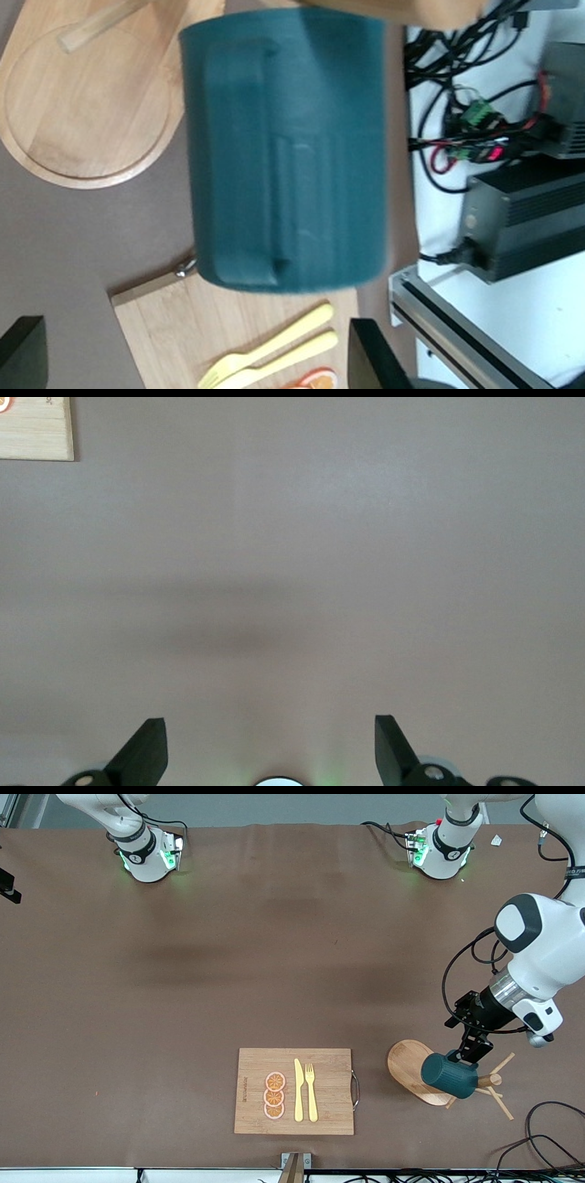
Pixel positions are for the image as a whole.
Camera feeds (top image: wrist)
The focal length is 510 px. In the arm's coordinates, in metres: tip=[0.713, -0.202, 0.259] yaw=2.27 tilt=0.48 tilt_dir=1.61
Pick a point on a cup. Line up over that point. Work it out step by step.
Cup: at (285, 151)
Spot straight below the gripper: (85, 125)
Gap right in the image ≈ 0.037 m
Gap up in the image ≈ 0.058 m, ignoring height (the point only appears below the landing spot because of the viewpoint)
Image right, in the arm's axes = (cos(yaw), sin(yaw)) = (cos(2.27), sin(2.27)) = (-0.644, 0.765)
Image up, in the arm's axes = (-sin(yaw), cos(yaw)) = (-0.765, -0.644)
Move = gap right · image right + gap up · image up = 0.037 · (-0.644, 0.765) + 0.058 · (-0.765, -0.644) = (-0.068, -0.009) m
Goal = tip + move = (0.713, -0.202) + (-0.068, -0.009) = (0.645, -0.211) m
Distance to move = √((-0.068)² + (-0.009)²) = 0.069 m
Lined up to begin with (within 0.02 m)? 0.069 ≥ 0.02, so no
